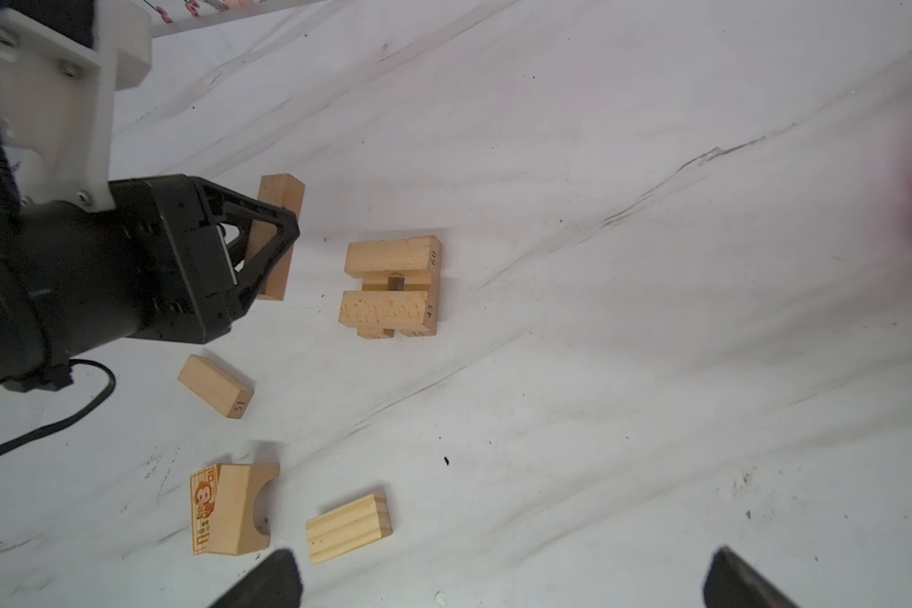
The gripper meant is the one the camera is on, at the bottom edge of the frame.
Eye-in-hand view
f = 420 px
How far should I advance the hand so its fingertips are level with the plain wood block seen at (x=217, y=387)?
~24.7 cm.
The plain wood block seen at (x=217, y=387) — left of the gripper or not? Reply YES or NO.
YES.
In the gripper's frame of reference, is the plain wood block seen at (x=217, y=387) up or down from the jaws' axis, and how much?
11.6 cm down.
